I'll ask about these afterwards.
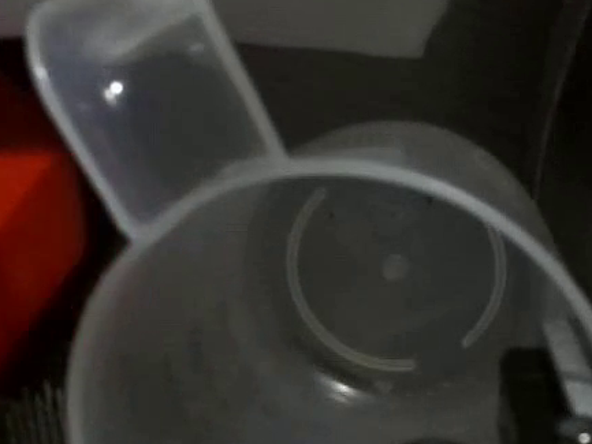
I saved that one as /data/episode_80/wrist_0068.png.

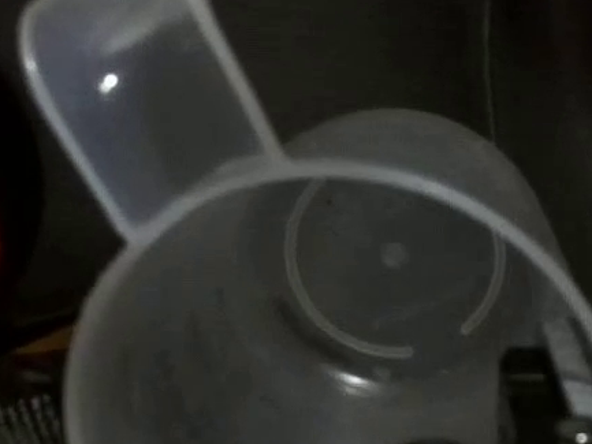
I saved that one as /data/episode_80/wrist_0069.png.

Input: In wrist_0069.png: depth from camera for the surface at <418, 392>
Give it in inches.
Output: about 8.8 inches
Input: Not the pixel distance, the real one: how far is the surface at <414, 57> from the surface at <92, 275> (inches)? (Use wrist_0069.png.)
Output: about 4.2 inches
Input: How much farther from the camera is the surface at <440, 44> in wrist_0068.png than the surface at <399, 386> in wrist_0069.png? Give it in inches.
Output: 1.9 inches
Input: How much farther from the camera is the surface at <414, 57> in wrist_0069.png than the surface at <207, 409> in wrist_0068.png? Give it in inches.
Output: 2.3 inches
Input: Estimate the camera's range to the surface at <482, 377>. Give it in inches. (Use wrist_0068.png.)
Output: about 9.1 inches
